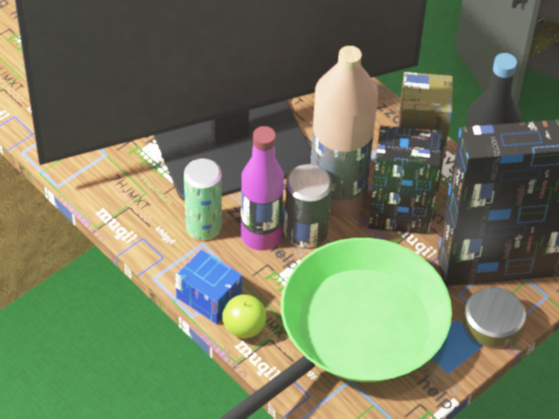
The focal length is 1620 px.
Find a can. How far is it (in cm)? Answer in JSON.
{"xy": [203, 199], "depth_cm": 231.0}
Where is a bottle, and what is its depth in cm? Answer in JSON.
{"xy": [262, 194], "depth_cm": 227.7}
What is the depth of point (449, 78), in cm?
235.3
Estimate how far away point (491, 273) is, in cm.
234.2
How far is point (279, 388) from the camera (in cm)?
218.2
